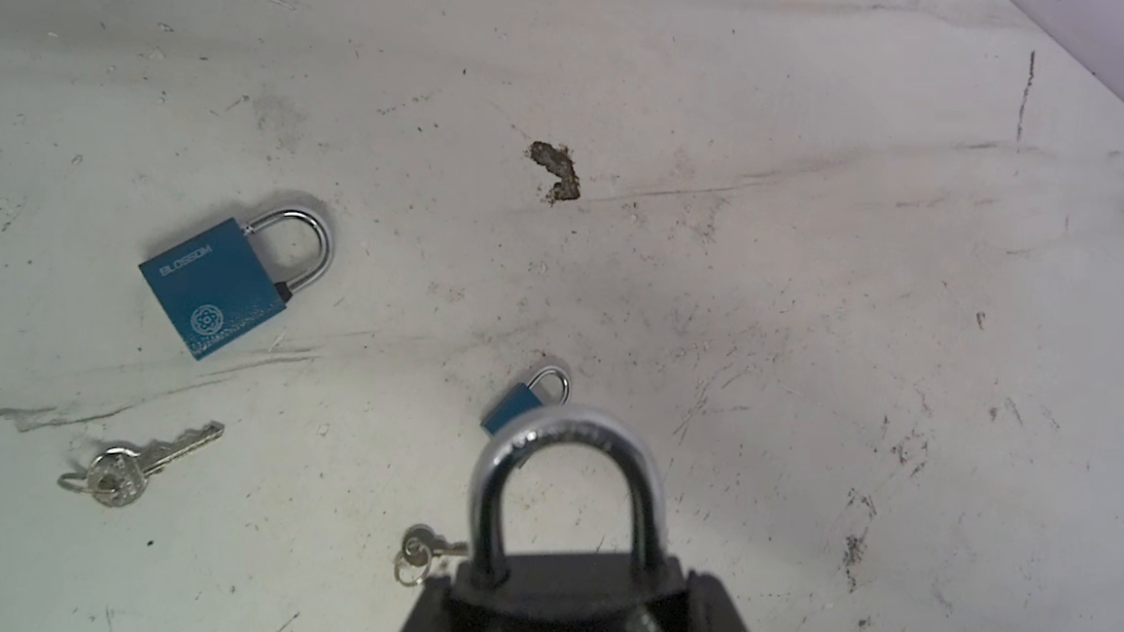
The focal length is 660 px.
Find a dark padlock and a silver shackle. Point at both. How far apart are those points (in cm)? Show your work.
Dark padlock: pixel (569, 625), depth ~ 8.5 cm
Silver shackle: pixel (614, 438), depth ~ 9.6 cm
Gap across the image ~ 2.1 cm
Depth gap = 9.6 - 8.5 = 1.1 cm
Total distance = sqrt(gap across the image**2 + depth gap**2) = sqrt(2.1**2 + 1.1**2) = 2.4 cm
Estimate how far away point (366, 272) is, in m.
0.27
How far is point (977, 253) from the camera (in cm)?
43.1
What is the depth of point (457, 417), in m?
0.28
